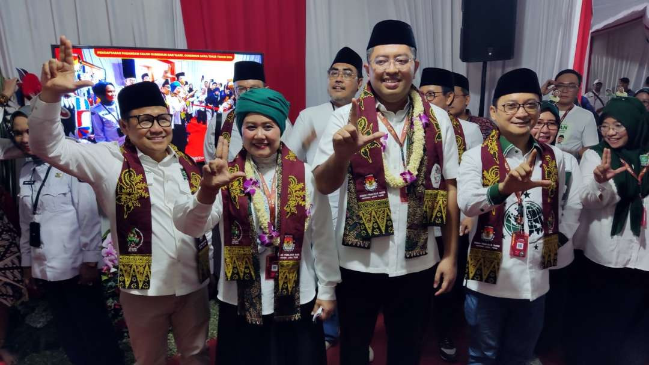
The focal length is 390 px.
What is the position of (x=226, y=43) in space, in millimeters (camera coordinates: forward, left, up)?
(3955, 982, 1395)

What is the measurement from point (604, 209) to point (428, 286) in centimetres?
117

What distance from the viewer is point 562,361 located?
2.65 meters

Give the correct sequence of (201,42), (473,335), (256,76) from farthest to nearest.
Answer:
(201,42), (256,76), (473,335)

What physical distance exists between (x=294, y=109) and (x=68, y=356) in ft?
9.54

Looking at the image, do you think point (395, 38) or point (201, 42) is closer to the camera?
point (395, 38)

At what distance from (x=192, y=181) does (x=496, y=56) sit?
3885mm

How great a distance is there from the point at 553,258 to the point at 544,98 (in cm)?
305

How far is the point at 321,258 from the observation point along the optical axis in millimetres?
1688

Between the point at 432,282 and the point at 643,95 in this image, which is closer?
the point at 432,282

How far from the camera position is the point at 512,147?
184cm

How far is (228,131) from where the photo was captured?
9.04 feet

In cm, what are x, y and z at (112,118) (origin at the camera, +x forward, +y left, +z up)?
(338, 183, 55)

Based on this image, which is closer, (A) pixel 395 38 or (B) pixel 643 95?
(A) pixel 395 38

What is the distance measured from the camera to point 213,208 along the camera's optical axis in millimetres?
1654

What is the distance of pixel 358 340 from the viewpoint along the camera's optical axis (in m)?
1.79

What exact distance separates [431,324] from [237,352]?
1919 millimetres

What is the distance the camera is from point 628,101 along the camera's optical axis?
7.01 feet

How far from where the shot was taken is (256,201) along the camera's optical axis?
1675 millimetres

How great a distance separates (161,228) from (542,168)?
5.84 feet

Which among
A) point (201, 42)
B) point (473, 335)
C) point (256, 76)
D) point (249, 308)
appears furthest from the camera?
point (201, 42)

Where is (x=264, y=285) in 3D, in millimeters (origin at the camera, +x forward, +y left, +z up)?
(1667, 253, -435)

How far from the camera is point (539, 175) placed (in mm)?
1841
